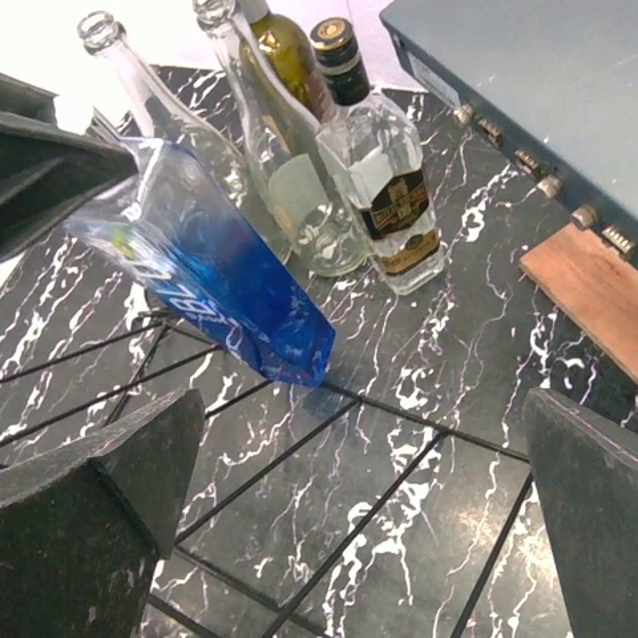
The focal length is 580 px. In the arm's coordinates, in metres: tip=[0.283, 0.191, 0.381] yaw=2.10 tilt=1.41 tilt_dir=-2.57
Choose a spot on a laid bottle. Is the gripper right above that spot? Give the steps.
Laid bottle: at (370, 136)
Where the gripper would land: (481, 573)
Offset right in the picture ≈ -0.033 m
Offset up in the picture ≈ 0.275 m
Picture right, in the arm's axes = (cos(yaw), sin(yaw)) = (cos(2.10), sin(2.10)) = (-0.505, 0.863)
Picture up, in the arm's axes = (-sin(yaw), cos(yaw)) = (-0.863, -0.505)
Move = offset right × picture right + offset up × picture up = -0.033 × (-0.505, 0.863) + 0.275 × (-0.863, -0.505) = (-0.221, -0.167) m
Goal = tip + move = (0.283, 0.191) + (-0.221, -0.167) = (0.062, 0.024) m
Distance to move = √((-0.221)² + (-0.167)²) = 0.277 m
Lined up (within 0.02 m)? 0.277 ≥ 0.02, so no
